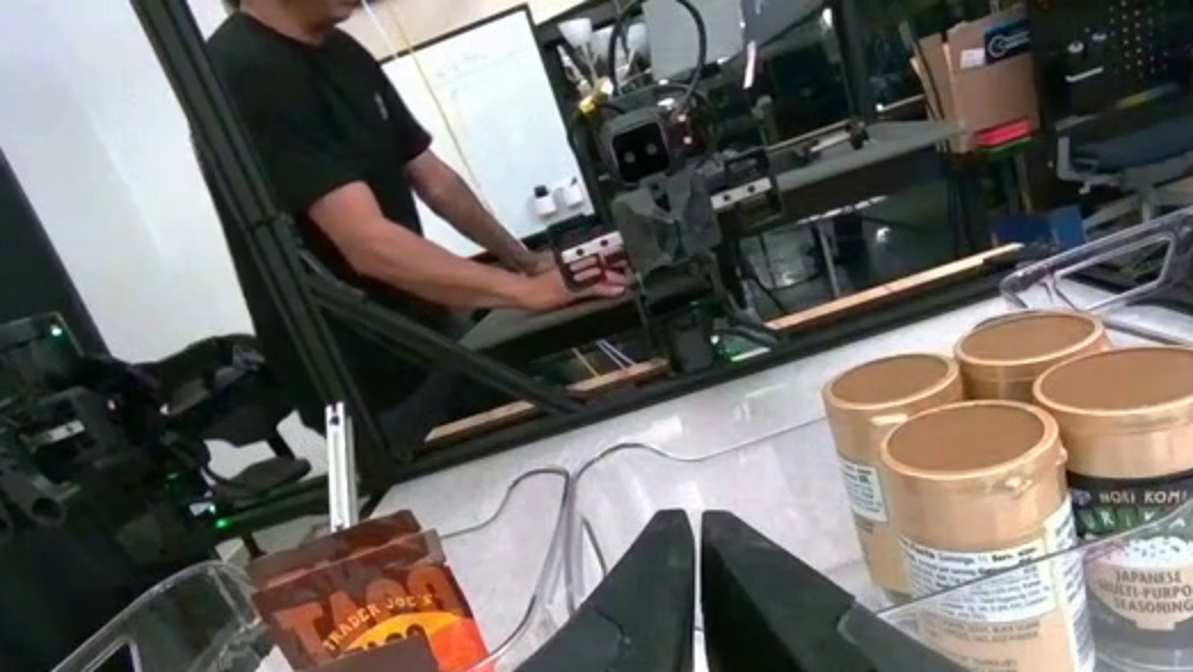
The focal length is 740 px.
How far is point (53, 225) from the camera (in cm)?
223.0
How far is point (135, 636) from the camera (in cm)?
42.5
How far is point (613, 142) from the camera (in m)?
0.581
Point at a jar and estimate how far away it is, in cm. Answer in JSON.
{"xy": [974, 453], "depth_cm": 24.4}
